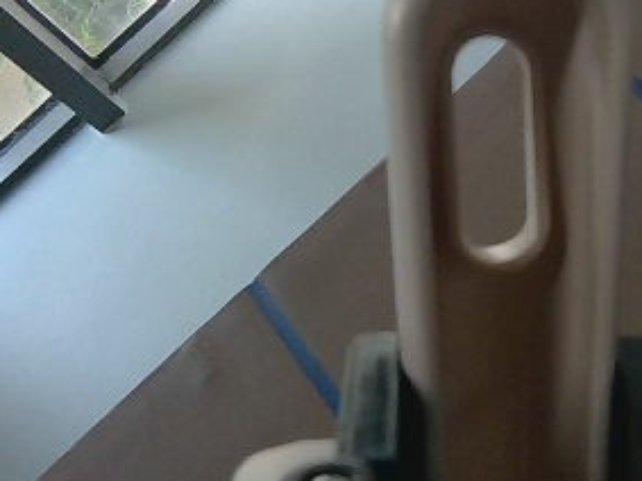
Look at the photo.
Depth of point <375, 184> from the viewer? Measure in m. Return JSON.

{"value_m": 0.63}

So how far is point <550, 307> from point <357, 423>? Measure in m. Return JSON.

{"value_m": 0.03}

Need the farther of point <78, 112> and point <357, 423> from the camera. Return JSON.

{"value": "point <78, 112>"}

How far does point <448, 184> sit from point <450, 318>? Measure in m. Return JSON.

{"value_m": 0.02}

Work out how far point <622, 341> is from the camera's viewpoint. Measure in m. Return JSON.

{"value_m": 0.15}

